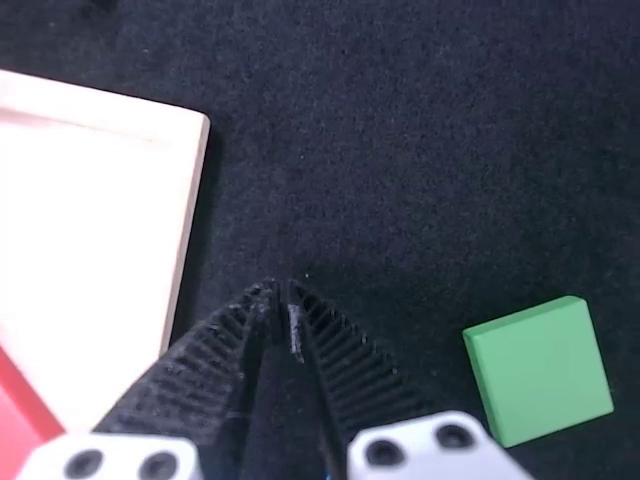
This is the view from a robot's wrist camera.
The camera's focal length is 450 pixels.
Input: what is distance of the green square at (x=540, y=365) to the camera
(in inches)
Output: 5.2
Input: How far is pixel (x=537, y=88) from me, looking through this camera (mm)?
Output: 139
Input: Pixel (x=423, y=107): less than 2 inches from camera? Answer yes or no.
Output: No.
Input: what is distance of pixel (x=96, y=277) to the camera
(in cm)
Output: 13.1
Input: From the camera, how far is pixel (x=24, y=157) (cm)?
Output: 12.9
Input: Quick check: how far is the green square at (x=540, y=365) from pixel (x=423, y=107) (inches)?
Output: 3.2
